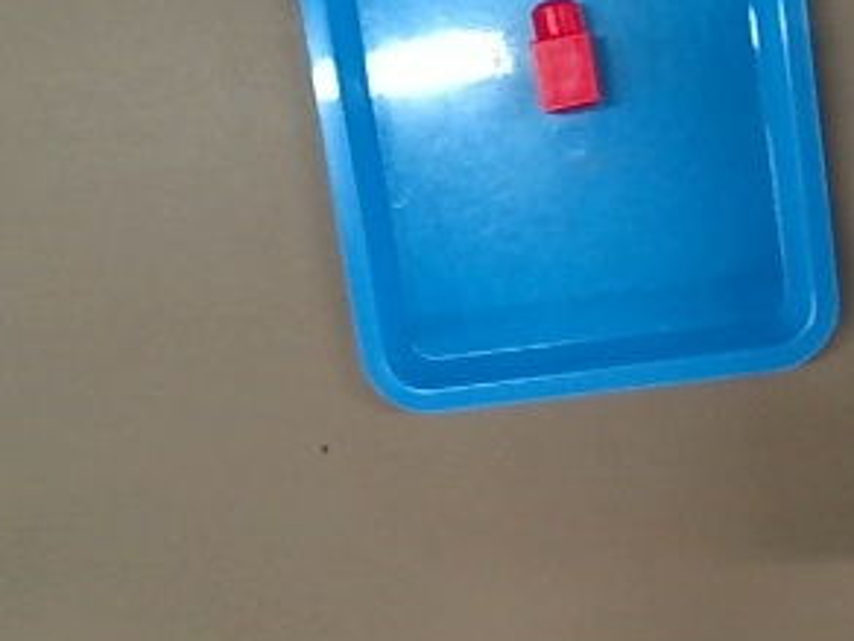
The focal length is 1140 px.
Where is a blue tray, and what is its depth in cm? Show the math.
Position in the image: (630, 241)
Opposite edges: (321, 115), (809, 39)
Size in pixels = sqrt((809 - 321)**2 + (115 - 39)**2) = 494 px
Real size ~ 26.5 cm
Distance = focal length * real size / size in pixels = 1140 * 26.5 / 494 = 61.2 cm
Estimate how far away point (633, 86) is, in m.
0.627
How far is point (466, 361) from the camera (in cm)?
65.5
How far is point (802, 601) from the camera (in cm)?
66.6
